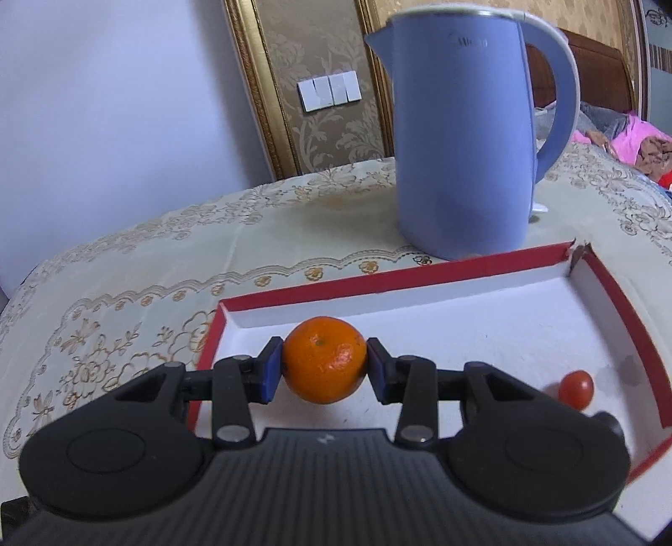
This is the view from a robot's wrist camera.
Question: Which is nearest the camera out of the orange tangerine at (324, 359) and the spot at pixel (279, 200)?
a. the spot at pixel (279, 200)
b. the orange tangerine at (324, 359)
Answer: b

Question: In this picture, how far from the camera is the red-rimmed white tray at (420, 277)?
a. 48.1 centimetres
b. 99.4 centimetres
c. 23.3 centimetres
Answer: c

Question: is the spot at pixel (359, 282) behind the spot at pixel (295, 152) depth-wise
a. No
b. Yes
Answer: a

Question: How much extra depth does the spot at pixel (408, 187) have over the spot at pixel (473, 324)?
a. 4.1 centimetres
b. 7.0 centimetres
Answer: b

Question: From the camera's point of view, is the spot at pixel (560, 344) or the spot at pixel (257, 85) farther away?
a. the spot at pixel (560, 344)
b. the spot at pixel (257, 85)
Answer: b

